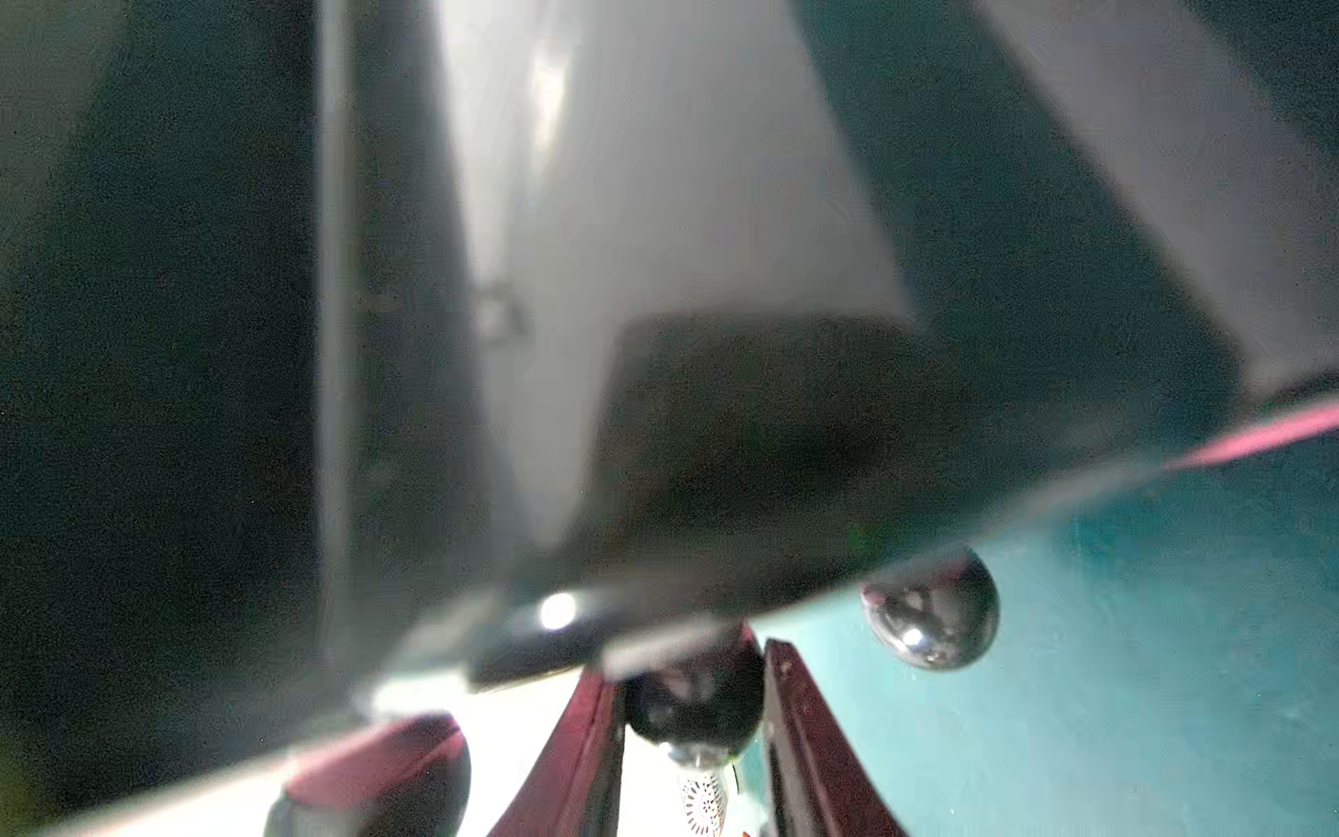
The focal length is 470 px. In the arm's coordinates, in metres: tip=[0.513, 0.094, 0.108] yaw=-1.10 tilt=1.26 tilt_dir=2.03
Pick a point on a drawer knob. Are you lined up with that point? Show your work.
Drawer knob: pixel (695, 714)
Going straight down, the gripper lands at: (881, 616)
Gap right in the image: about 0.009 m (measured parallel to the ground, though from here the point appears left of the landing spot)
Gap up in the image: about 0.002 m
Image right, in the arm's axes = (cos(yaw), sin(yaw)) = (cos(-1.10), sin(-1.10)) = (0.454, -0.891)
Image up, in the arm's axes = (-sin(yaw), cos(yaw)) = (0.891, 0.454)
Move = gap right * image right + gap up * image up = 0.009 * (0.454, -0.891) + 0.002 * (0.891, 0.454) = (0.006, -0.007) m
Target = tip + move = (0.513, 0.094) + (0.006, -0.007) = (0.519, 0.087) m
Distance to move = sqrt(0.006^2 + (-0.007)^2) = 0.009 m
Lined up (within 0.02 m)? 0.009 < 0.02, so yes
